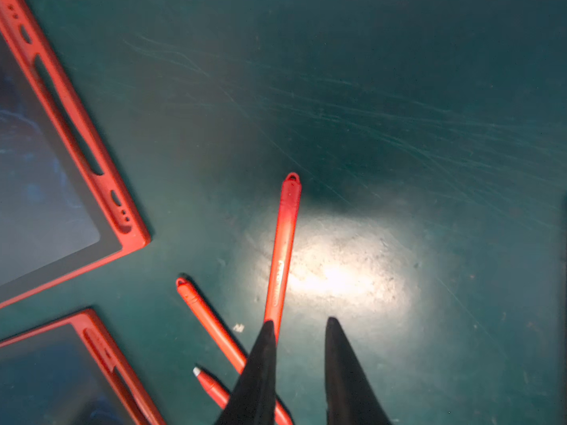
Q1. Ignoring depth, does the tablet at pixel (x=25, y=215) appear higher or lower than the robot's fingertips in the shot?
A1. In the shot, the tablet at pixel (x=25, y=215) appears higher than the robot's fingertips.

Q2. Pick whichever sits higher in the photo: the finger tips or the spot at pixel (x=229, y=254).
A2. In the photo, the spot at pixel (x=229, y=254) appears higher than the finger tips.

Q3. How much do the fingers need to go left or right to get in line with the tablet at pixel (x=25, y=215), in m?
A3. Roughly 0.154 m left for the tablet at pixel (x=25, y=215).

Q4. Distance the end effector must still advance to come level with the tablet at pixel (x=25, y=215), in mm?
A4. Approx. 64 mm.

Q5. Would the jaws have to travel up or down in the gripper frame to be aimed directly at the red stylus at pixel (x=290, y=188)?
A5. To aim directly at the red stylus at pixel (x=290, y=188), the end effector must shift, in its own frame, up.

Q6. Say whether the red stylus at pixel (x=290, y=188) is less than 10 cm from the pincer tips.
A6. Yep

